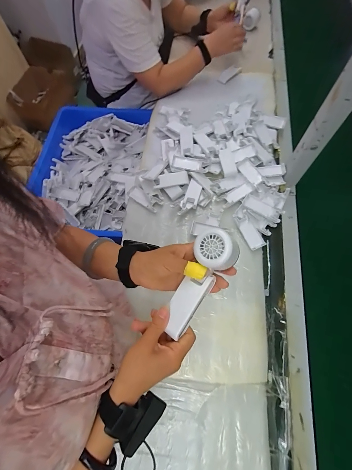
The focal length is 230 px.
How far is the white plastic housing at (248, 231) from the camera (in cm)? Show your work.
Endpoints: (237, 216), (257, 249)
Physical size ≈ 9.9 cm
Size in the image = √((257 − 237)² + (249 − 216)²) = 39 px
Distance from the camera = focal length × physical size ÷ size in the image = 230 × 9.9 ÷ 39 = 58.4 cm
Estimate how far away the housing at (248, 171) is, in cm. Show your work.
Endpoints: (241, 161), (259, 184)
Physical size ≈ 8.1 cm
Size in the image = √((259 − 241)² + (184 − 161)²) = 29 px
Distance from the camera = focal length × physical size ÷ size in the image = 230 × 8.1 ÷ 29 = 64.2 cm
